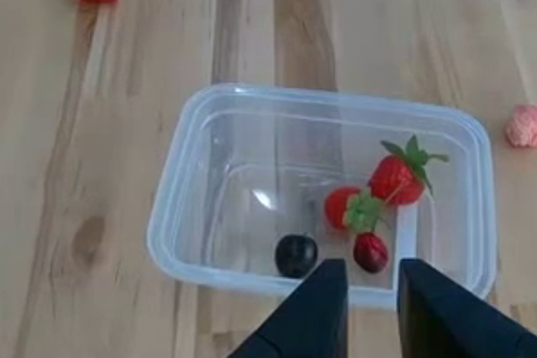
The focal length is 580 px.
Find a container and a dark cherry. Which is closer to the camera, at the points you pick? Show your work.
Container: at (274, 144), depth: about 37.7 cm
Dark cherry: at (296, 252), depth: about 32.4 cm
Comparison: 32.4 < 37.7
Closer to the camera: dark cherry
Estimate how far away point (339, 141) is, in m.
0.37
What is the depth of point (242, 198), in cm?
35.6
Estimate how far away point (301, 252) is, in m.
0.33
